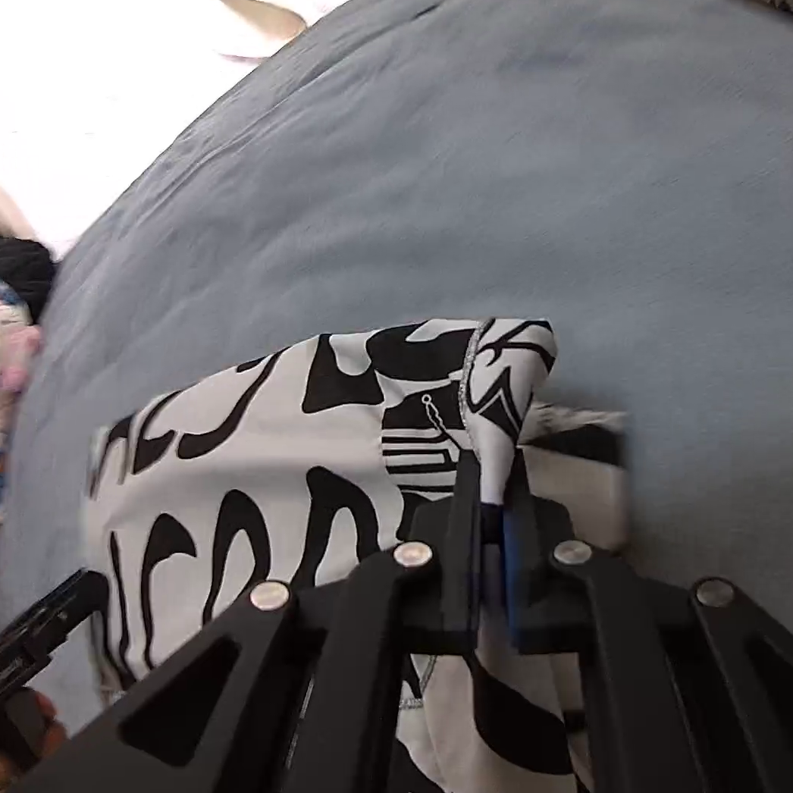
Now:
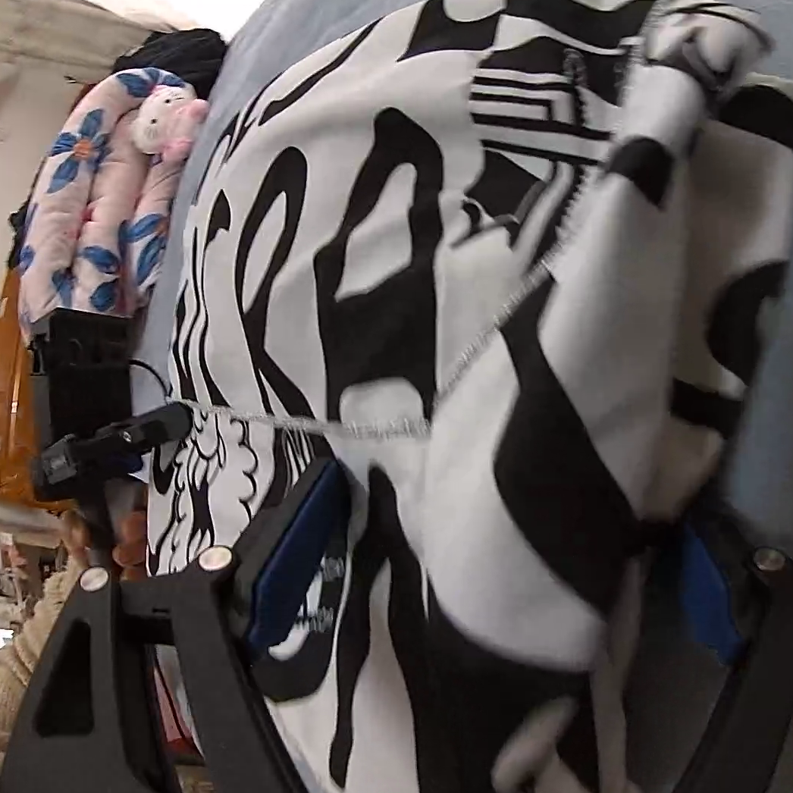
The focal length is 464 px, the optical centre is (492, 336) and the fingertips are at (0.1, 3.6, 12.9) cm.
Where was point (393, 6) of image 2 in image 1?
[256, 304]
